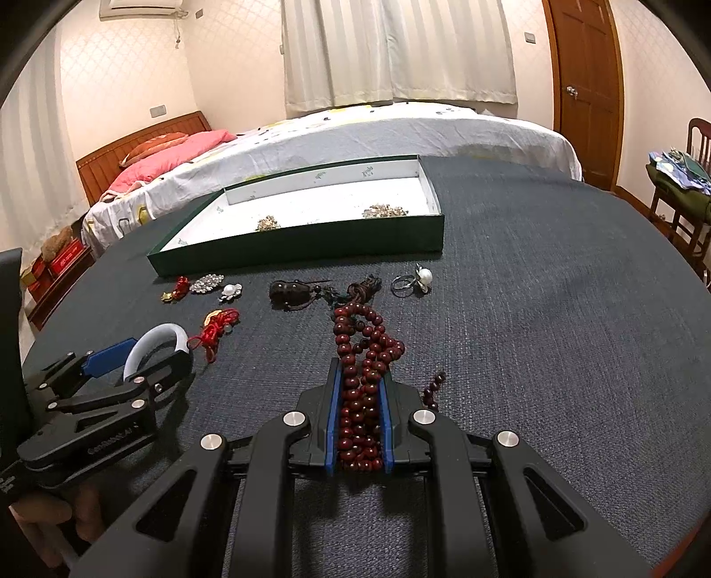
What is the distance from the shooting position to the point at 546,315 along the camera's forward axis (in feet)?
0.49

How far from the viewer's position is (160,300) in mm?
238

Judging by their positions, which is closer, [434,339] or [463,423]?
[463,423]

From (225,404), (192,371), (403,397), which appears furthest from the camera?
(192,371)

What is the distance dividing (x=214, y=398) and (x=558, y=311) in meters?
0.23

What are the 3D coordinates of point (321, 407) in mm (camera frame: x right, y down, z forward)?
(-12, 34, 80)

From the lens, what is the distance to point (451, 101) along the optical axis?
143.5 centimetres

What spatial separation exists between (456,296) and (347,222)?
3.93 inches

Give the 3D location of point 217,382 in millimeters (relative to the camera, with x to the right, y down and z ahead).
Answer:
(-91, 54, 153)

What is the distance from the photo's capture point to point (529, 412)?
109 millimetres

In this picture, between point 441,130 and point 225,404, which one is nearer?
point 225,404

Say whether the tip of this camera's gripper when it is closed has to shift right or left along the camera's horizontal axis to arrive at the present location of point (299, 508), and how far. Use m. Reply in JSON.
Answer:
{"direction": "left", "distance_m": 0.028}

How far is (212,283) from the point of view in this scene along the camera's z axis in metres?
0.23

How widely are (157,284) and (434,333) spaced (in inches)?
12.27

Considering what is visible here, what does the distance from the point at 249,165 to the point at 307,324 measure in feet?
2.10

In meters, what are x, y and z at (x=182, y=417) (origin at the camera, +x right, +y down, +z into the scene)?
(-0.112, 0.075, 0.134)

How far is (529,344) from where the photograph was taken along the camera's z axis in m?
0.14

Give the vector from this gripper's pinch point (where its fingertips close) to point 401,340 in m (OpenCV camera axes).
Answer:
(0.024, -0.012, 0.030)

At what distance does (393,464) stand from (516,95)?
2.22m

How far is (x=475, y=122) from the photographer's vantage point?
482mm

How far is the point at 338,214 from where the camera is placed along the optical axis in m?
0.30

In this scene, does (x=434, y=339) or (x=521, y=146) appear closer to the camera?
(x=434, y=339)

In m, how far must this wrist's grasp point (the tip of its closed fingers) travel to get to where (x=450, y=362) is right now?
0.05

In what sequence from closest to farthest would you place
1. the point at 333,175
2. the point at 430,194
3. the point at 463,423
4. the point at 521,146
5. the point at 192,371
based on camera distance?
the point at 463,423 → the point at 192,371 → the point at 430,194 → the point at 333,175 → the point at 521,146

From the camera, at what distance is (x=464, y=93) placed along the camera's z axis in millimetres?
1358

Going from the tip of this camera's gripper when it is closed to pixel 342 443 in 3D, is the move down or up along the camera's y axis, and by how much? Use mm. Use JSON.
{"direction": "down", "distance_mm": 18}

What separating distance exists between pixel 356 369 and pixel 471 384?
6.6cm
